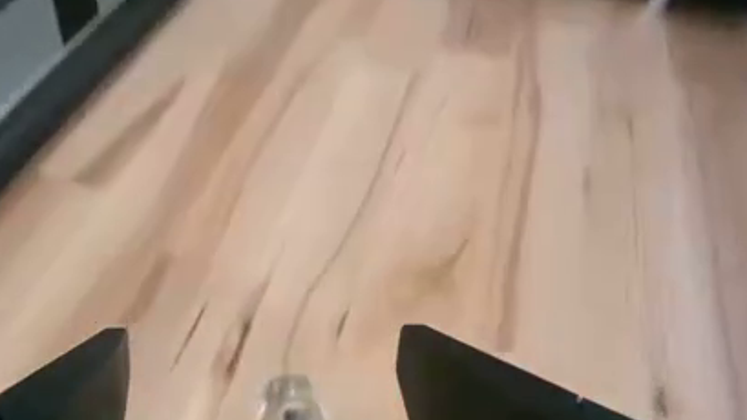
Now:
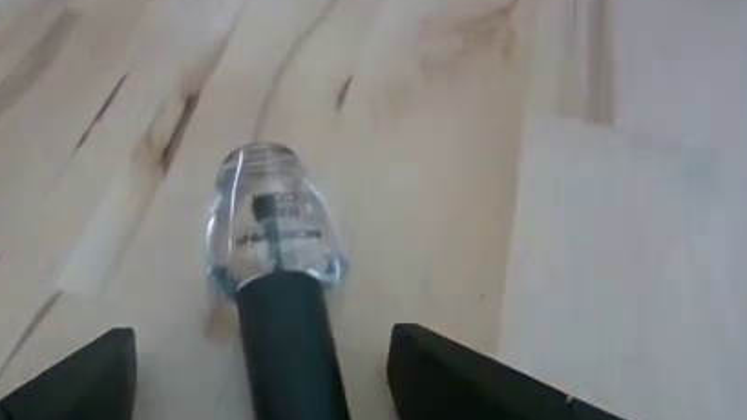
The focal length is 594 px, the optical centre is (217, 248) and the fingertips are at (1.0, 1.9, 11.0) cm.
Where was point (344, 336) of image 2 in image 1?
out of view
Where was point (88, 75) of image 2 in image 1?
[181, 305]
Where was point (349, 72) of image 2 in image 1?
[346, 308]
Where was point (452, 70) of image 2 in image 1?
[411, 309]
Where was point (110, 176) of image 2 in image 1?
[198, 380]
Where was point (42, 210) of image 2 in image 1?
[158, 403]
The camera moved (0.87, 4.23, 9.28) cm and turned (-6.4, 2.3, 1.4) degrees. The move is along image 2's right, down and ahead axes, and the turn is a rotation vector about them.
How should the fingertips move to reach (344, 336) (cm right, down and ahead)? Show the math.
Same point in image 1: out of view, so can't triangulate
Estimated depth ≈ 11.4 cm
Right of the camera = (x − centre x) × depth ÷ focal length = (344 − 217) × 11.4 ÷ 594 = 2.4 cm
Down from the camera = (y − centre y) × depth ÷ focal length = (336 − 248) × 11.4 ÷ 594 = 1.7 cm
From the fingertips = (right, down, depth) − fingertips = (2.4, 1.7, 11.4) − (1.0, 1.9, 11.0) = (1.4, -0.2, 0.4) cm
Between the fingers? yes
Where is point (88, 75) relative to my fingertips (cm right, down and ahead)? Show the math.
Same point in image 1: (181, 305)
Lens distortion: small
Corrected for the turn = (181, 305) rotated by (6.4, -2.3, -1.4) degrees = (158, 240)
Parallax in y = 240 − 75 = 165 px
Pixels from centre = 240 − 248 = -8 px
Depth = (focal length × move down − pixels from centre × move ahead) ÷ parallax = (594 × 4.23 − (-8) × 9.28) ÷ 165 = (2512.62 − (-74.24)) ÷ 165 = 2586.86 ÷ 165 = 15.7 cm
Right of the camera = (x − centre x) × depth ÷ focal length = (88 − 217) × 15.7 ÷ 594 = -3.4 cm
Down from the camera = (y − centre y) × depth ÷ focal length = (75 − 248) × 15.7 ÷ 594 = -4.6 cm
From the fingertips = (right, down, depth) − fingertips = (-3.4, -4.6, 15.7) − (1.0, 1.9, 11.0) = (-4.4, -6.5, 4.7) cm
Between the fingers? no
